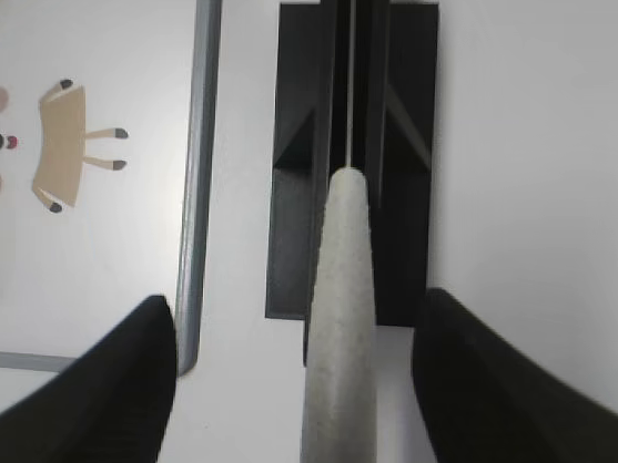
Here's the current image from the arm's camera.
The range from the camera to the surface at column 156, row 302 is 11.1 centimeters.
Comparing the surface at column 345, row 323 with the surface at column 53, row 247, the nearer to the camera is the surface at column 345, row 323.
The z-distance from the camera to the surface at column 22, row 423 is 7.2 centimeters.
